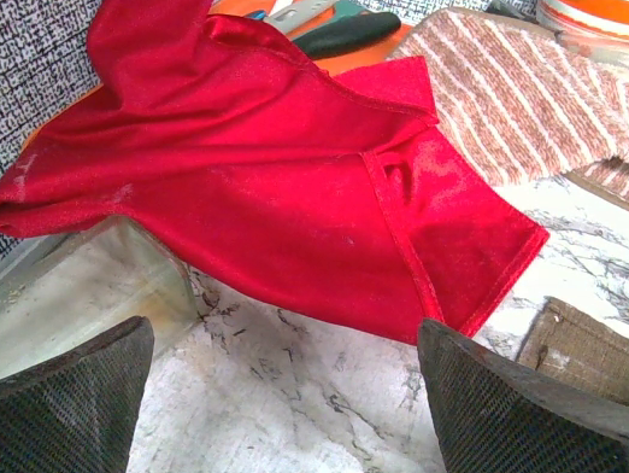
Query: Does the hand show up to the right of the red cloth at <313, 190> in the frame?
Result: No.
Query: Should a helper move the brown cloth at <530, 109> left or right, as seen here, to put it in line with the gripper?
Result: Left.
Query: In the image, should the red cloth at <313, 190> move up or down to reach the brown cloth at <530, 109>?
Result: Up.
